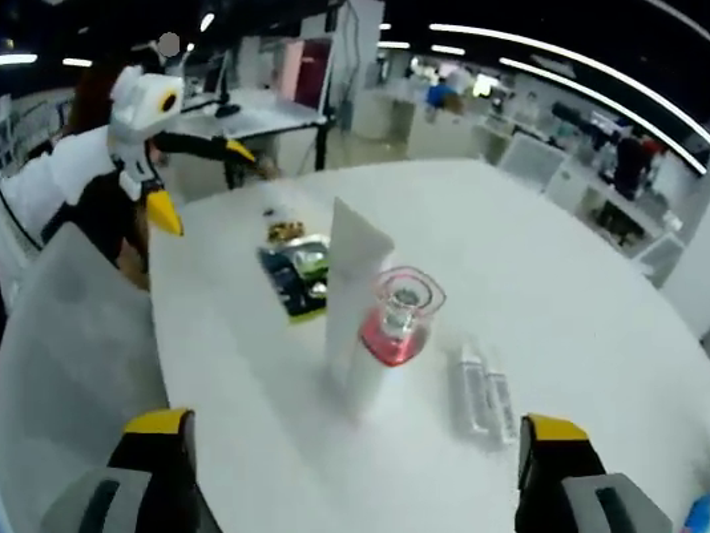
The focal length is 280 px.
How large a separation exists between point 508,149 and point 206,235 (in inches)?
66.58

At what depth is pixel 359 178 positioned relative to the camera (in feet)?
2.30

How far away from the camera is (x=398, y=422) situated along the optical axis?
250 millimetres

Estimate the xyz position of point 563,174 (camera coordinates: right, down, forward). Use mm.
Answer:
(1626, -759, 1690)

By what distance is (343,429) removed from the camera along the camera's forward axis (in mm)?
239

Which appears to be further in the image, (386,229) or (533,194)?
(533,194)

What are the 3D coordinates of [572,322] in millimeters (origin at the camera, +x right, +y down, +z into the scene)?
(385, 91, 383)

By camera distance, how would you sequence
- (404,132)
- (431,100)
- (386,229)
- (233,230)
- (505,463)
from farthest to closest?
(404,132), (431,100), (386,229), (233,230), (505,463)

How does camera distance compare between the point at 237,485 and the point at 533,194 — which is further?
the point at 533,194

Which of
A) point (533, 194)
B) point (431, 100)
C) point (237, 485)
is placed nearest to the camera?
point (237, 485)

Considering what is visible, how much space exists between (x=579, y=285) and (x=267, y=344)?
612 millimetres

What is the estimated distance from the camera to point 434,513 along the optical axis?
0.571 feet

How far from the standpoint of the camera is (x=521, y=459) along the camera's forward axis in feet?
0.24

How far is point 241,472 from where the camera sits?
7.48 inches

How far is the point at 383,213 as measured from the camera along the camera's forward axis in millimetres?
567

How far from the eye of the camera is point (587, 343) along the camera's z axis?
34.6cm

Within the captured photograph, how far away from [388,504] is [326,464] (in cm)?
7.0

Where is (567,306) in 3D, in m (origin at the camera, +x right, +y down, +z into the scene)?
(0.395, 0.066, 0.413)

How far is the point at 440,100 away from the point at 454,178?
2409 millimetres

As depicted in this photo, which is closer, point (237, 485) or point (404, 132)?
point (237, 485)

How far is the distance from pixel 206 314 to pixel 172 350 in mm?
68

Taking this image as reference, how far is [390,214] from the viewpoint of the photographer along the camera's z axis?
567mm

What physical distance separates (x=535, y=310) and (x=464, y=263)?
0.491 ft
